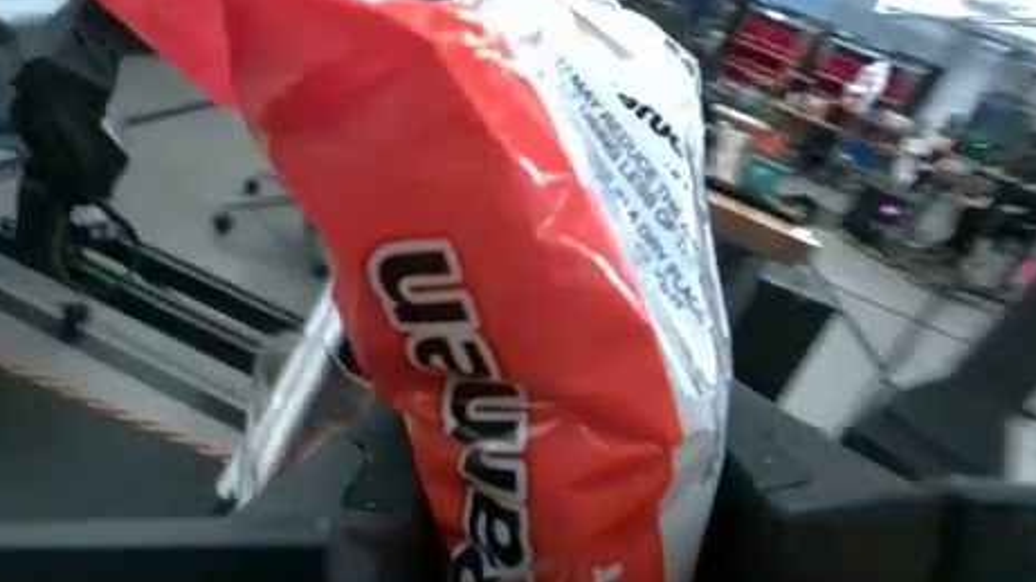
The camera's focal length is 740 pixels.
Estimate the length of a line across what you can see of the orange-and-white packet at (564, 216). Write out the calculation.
Physical size ≈ 4.2 cm
Edge pixels: (347, 336), (701, 141)
Size in the image = √((701 − 347)² + (336 − 141)²) = 404 px
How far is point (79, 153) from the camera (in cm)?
49.0
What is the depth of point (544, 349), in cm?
6.2
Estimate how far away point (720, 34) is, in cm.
404.1
